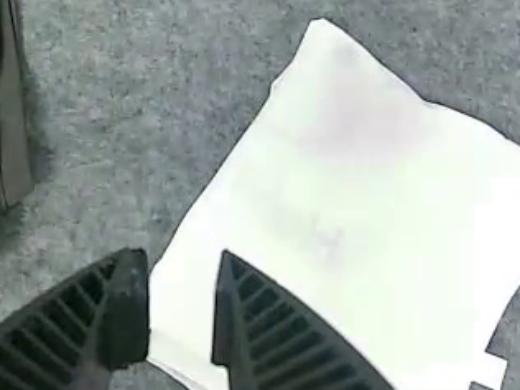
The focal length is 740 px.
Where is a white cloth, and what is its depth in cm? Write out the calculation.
Position in the image: (384, 204)
Edge pixels: (215, 179), (504, 365)
Size in the image = √((504 - 215)² + (365 - 179)²) = 344 px
True size ≈ 14.9 cm
Distance = focal length · true size / size in the image = 740 · 14.9 / 344 = 32.1 cm
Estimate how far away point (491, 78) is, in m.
0.375
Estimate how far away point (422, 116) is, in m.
0.349
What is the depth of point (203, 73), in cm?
35.2
